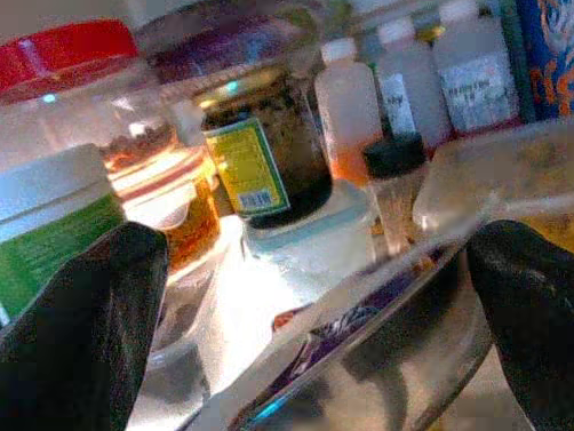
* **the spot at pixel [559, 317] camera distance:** 3 inches
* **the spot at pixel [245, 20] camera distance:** 11 inches
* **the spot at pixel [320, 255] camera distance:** 10 inches
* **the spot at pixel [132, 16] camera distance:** 16 inches
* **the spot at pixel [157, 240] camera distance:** 4 inches
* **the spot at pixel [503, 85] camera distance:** 11 inches
